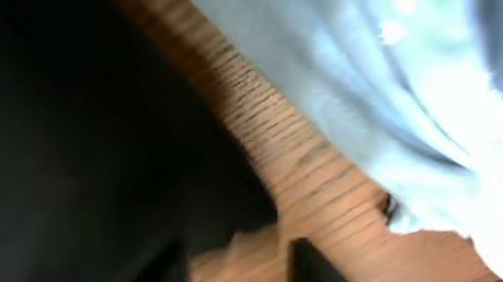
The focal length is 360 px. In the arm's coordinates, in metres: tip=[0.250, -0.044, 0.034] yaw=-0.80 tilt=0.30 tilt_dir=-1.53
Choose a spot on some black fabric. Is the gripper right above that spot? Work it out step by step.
Black fabric: pixel (72, 168)
Where the gripper would land: (215, 164)
Error right in the picture: about -0.045 m
Error up in the picture: about 0.006 m
Picture right, in the arm's axes = (cos(yaw), sin(yaw)) = (cos(-0.80), sin(-0.80)) = (0.697, -0.717)
Picture up, in the arm's axes = (-sin(yaw), cos(yaw)) = (0.717, 0.697)
Move = error right * picture right + error up * picture up = -0.045 * (0.697, -0.717) + 0.006 * (0.717, 0.697) = (-0.027, 0.036) m
New position = tip + move = (0.250, -0.044) + (-0.027, 0.036) = (0.223, -0.008) m
Length of the move = sqrt((-0.027)^2 + 0.036^2) = 0.045 m
Lined up (within 0.02 m)? 0.045 >= 0.02, so no
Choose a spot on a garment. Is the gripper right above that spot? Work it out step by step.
Garment: pixel (413, 28)
Where the gripper would land: (215, 164)
Error right in the picture: about 0.056 m
Error up in the picture: about 0.047 m
Picture right, in the arm's axes = (cos(yaw), sin(yaw)) = (cos(-0.80), sin(-0.80)) = (0.697, -0.717)
Picture up, in the arm's axes = (-sin(yaw), cos(yaw)) = (0.717, 0.697)
Move = error right * picture right + error up * picture up = 0.056 * (0.697, -0.717) + 0.047 * (0.717, 0.697) = (0.073, -0.007) m
New position = tip + move = (0.250, -0.044) + (0.073, -0.007) = (0.323, -0.051) m
Length of the move = sqrt(0.073^2 + (-0.007)^2) = 0.073 m
Lined up (within 0.02 m)? 0.073 >= 0.02, so no
